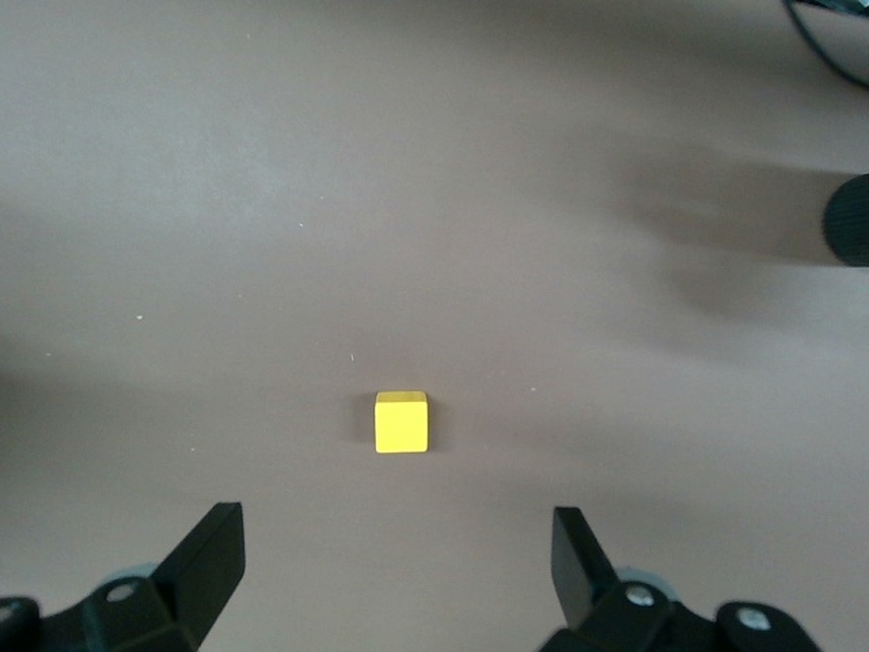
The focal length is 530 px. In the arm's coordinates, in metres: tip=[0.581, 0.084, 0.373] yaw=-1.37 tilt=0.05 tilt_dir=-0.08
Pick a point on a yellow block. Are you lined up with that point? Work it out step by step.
Yellow block: pixel (399, 410)
Going straight down, the gripper lands at: (419, 361)
Gap right in the picture ~ -0.018 m
Gap up in the picture ~ -0.042 m
Picture right, in the arm's axes = (cos(yaw), sin(yaw)) = (cos(-1.37), sin(-1.37)) = (0.199, -0.980)
Picture up, in the arm's axes = (-sin(yaw), cos(yaw)) = (0.980, 0.199)
Move = gap right * picture right + gap up * picture up = -0.018 * (0.199, -0.980) + (-0.042) * (0.980, 0.199) = (-0.045, 0.009) m
New position = tip + move = (0.581, 0.084) + (-0.045, 0.009) = (0.536, 0.093) m
Distance to move = sqrt((-0.045)**2 + 0.009**2) = 0.046 m
Lined up (within 0.02 m)? 0.046 >= 0.02, so no
